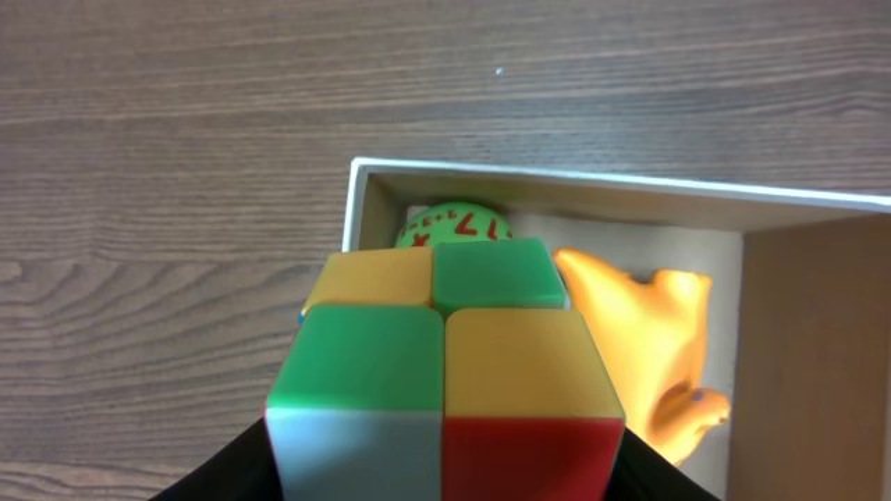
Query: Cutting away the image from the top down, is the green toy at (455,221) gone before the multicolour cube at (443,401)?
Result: Yes.
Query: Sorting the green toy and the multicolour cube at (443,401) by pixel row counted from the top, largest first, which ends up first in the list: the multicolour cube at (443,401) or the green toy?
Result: The multicolour cube.
